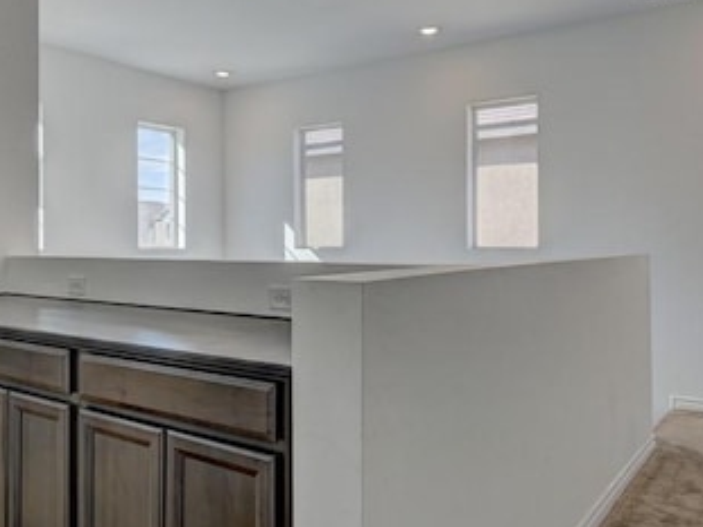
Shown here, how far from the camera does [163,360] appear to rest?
1.76 metres

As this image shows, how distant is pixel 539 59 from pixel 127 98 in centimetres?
370

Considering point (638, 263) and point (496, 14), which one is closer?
point (638, 263)

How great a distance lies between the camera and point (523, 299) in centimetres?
210

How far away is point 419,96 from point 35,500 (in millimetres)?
4771

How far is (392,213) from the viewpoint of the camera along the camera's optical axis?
623 centimetres

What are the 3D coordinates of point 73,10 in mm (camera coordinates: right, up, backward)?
(-1987, 1809, -4657)

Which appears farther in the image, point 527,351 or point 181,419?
point 527,351

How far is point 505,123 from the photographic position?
5.65 meters

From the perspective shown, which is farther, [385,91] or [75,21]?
[385,91]

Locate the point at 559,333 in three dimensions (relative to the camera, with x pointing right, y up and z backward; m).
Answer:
(0.72, -0.24, -2.42)

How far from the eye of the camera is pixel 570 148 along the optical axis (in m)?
5.30

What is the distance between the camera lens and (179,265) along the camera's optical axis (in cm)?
270

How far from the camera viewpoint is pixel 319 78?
6568 millimetres

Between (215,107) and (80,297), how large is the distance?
453 cm

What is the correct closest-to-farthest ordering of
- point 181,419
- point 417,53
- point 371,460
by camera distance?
1. point 371,460
2. point 181,419
3. point 417,53

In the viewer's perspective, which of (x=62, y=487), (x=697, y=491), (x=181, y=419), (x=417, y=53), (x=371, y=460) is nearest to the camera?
(x=371, y=460)

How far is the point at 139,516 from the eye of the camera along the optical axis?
1830 millimetres

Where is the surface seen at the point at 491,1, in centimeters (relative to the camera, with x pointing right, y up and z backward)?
(96, 183, -468)

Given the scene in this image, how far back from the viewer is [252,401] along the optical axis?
157cm

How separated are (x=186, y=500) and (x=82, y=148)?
189 inches

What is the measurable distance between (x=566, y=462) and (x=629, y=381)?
1.04 meters

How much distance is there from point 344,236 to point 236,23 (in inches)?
90.7
